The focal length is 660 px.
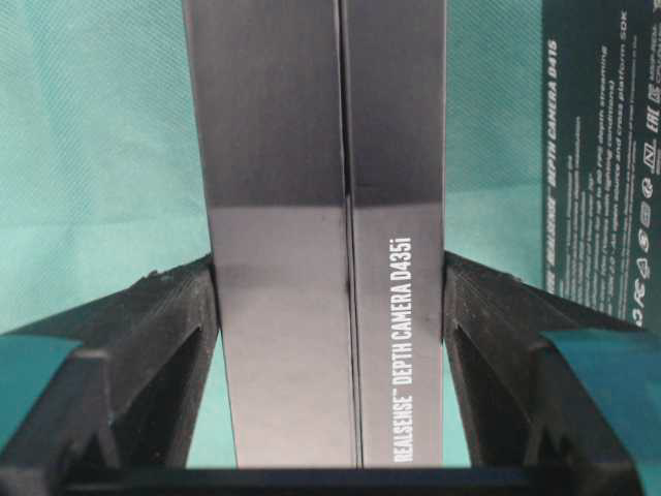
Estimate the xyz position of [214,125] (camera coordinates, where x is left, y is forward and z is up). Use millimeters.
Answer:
(22, 135, 24)

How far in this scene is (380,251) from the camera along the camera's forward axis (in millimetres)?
144

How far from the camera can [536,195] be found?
256mm

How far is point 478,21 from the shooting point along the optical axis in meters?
0.225

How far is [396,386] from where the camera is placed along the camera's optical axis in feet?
0.507

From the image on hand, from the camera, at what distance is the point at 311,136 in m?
0.136

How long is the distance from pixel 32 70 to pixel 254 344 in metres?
0.135

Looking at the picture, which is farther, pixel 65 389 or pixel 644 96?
pixel 644 96

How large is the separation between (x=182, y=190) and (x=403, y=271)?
4.83 inches

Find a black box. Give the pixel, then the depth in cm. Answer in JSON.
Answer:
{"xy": [325, 207], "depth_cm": 14.1}

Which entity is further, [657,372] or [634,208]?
[634,208]

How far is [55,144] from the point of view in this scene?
232 mm

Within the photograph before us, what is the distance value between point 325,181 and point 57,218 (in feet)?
0.475

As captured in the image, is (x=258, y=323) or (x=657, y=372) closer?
(x=657, y=372)

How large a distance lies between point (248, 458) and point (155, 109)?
0.128m

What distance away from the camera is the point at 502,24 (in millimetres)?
226

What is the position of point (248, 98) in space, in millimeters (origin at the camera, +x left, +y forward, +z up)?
(14, 133, 29)

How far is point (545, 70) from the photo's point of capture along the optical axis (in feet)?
0.757
